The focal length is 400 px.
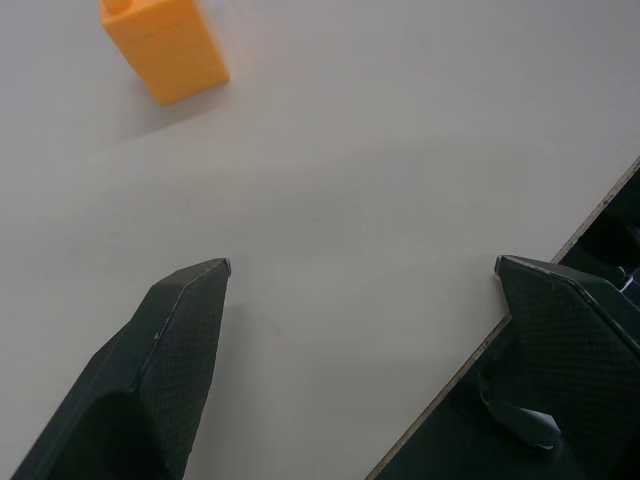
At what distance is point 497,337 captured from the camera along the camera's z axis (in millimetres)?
97

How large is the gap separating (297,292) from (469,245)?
4.8 centimetres

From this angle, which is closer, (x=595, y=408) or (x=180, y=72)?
(x=595, y=408)

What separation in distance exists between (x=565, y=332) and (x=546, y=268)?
0.015 metres

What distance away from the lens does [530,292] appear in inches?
3.29

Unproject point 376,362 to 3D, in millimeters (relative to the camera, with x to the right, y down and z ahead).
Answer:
(14, 30, 96)

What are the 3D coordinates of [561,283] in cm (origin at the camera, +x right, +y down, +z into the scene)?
(4.5, 0.8, 7.3)

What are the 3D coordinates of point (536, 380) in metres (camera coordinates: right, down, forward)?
(0.045, 0.029, 0.081)

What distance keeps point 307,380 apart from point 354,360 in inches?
0.49

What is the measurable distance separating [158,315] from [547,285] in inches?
2.90

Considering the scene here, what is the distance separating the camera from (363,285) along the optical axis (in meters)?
0.105

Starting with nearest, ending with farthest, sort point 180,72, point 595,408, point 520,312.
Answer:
point 595,408 → point 520,312 → point 180,72

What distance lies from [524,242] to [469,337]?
0.099ft

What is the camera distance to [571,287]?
0.071 meters

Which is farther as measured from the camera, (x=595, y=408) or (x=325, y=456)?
(x=325, y=456)

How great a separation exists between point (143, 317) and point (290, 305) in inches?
1.79

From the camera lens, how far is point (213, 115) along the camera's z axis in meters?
0.142

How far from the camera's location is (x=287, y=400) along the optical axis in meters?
0.095

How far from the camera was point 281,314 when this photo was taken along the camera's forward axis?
0.106m

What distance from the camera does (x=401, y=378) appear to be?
0.094 metres

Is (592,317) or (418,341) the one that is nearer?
(592,317)

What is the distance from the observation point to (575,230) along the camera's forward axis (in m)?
0.104

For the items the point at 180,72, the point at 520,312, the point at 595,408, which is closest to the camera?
the point at 595,408
